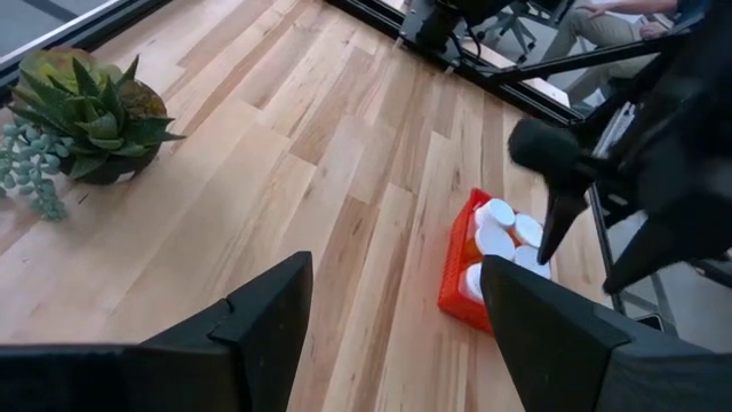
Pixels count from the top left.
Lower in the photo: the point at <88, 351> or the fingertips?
the point at <88, 351>
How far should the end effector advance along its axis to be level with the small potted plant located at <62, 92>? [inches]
about 6.1 inches
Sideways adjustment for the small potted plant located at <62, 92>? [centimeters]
left by 21.2 centimeters
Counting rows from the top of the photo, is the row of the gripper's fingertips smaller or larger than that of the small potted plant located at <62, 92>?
larger
